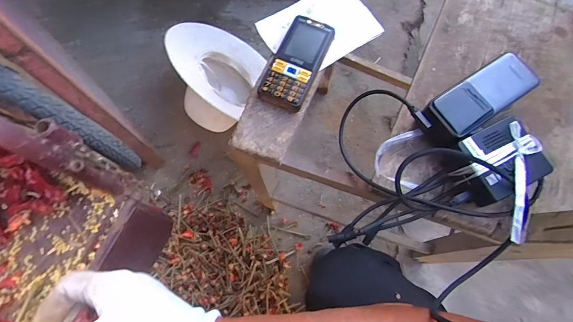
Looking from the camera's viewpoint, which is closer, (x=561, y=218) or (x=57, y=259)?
(x=561, y=218)

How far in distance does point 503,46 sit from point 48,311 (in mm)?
559

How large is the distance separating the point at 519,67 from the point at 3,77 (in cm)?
61.0

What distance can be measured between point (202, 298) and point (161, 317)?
1.517 ft

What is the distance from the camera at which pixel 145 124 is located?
898 millimetres

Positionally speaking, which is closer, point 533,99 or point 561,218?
point 561,218

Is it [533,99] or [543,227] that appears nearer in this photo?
[543,227]

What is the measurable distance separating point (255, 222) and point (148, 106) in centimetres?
43.6

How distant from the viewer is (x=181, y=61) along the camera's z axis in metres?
0.698

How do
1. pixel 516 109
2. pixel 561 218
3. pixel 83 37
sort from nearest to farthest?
pixel 561 218 < pixel 516 109 < pixel 83 37

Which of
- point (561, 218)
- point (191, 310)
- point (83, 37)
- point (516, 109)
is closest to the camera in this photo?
point (191, 310)

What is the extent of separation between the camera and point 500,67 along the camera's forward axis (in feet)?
1.237

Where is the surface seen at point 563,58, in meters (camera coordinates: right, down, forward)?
(0.343, -0.127, 0.422)

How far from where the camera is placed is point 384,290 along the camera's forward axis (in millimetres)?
356

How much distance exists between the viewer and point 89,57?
36.76 inches

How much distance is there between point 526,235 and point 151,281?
0.386m

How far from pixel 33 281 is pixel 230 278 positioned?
0.376 meters

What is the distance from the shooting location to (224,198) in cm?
82.8

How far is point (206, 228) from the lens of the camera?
789mm

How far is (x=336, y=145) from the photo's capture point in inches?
33.67

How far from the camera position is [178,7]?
101.6cm

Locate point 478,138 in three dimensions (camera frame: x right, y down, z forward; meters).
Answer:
(0.204, -0.024, 0.362)

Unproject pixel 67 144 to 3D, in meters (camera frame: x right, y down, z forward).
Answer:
(-0.206, -0.016, 0.321)
